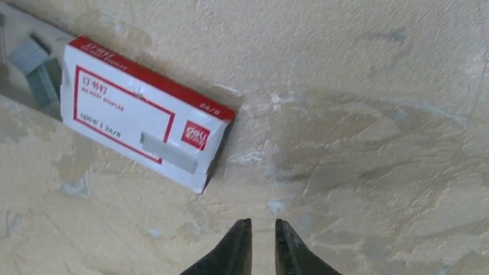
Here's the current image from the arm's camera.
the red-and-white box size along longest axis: 2.6 inches
